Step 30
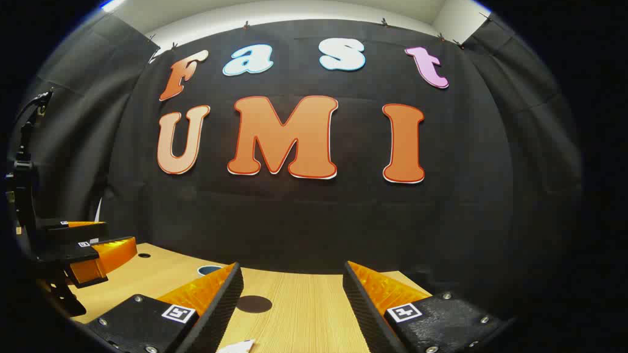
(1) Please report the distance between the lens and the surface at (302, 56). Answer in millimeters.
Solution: The distance between the camera and the surface at (302, 56) comes out to 640 mm.
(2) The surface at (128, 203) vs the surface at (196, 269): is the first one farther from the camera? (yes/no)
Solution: yes
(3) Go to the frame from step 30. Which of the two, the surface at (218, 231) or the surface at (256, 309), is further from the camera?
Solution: In terms of distance to the camera, between the surface at (218, 231) and the surface at (256, 309) the larger belongs to the surface at (218, 231).
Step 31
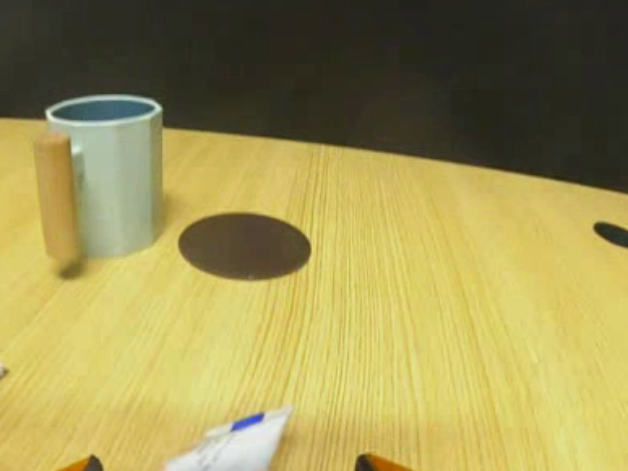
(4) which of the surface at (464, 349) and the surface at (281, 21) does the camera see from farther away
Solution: When the surface at (464, 349) and the surface at (281, 21) are compared by camera distance, the farther is the surface at (281, 21).
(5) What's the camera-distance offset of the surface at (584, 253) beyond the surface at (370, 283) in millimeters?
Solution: From the camera, the surface at (584, 253) is more distant than the surface at (370, 283) by 77 mm.
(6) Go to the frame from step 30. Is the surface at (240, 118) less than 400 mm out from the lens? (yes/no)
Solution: no
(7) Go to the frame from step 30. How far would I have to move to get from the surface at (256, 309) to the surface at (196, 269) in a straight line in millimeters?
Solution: The surface at (256, 309) and the surface at (196, 269) are 305 mm apart.
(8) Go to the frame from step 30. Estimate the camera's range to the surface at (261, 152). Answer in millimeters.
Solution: The surface at (261, 152) has a depth from the camera of 598 mm.
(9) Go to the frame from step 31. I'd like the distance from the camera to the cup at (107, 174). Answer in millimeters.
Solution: From the lens, the cup at (107, 174) is about 287 mm away.
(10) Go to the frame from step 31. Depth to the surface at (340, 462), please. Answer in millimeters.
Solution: The surface at (340, 462) has a depth from the camera of 199 mm.
